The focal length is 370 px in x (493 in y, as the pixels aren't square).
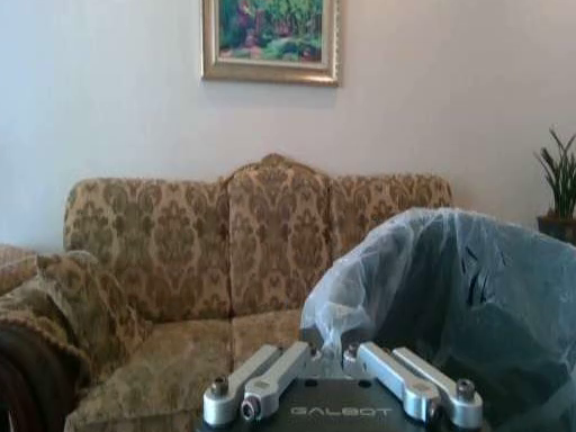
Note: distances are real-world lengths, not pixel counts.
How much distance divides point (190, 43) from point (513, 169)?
2261 mm

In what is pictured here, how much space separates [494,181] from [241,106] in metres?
1.794

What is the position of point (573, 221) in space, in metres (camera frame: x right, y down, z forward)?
(1.902, 0.025, 2.309)

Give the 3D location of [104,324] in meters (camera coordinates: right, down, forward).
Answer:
(-0.658, 0.291, 1.337)

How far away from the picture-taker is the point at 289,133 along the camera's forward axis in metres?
2.187

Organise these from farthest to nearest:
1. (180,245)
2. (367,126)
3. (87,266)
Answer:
(367,126), (180,245), (87,266)

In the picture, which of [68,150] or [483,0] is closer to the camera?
[68,150]

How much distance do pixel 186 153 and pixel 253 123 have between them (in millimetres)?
402

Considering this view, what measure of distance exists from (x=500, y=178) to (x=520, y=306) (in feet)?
8.688

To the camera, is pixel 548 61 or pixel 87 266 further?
pixel 548 61

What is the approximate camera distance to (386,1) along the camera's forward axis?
224.9 cm

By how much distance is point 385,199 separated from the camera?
6.555 feet

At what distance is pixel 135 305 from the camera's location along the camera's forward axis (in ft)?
5.600

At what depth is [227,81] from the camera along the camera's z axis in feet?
6.877

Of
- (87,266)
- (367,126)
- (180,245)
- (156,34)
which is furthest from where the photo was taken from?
(367,126)

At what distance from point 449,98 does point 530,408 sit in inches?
95.97

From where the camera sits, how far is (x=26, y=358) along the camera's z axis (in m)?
1.147

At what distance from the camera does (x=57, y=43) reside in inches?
75.77

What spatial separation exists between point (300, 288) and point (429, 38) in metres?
1.501

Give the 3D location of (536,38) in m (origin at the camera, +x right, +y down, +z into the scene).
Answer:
(1.778, -0.955, 2.499)

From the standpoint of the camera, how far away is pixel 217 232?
1844mm

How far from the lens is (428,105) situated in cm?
235.5

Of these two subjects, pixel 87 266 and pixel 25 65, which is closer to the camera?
pixel 87 266
